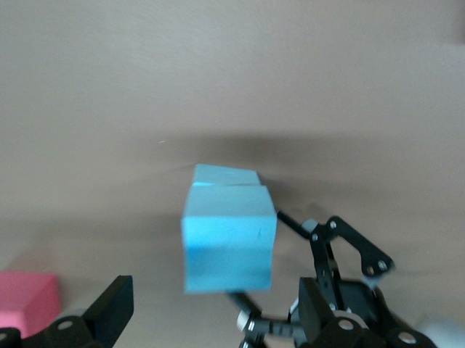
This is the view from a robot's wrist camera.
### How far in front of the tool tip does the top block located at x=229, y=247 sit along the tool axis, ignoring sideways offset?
That'd be 0.9in.

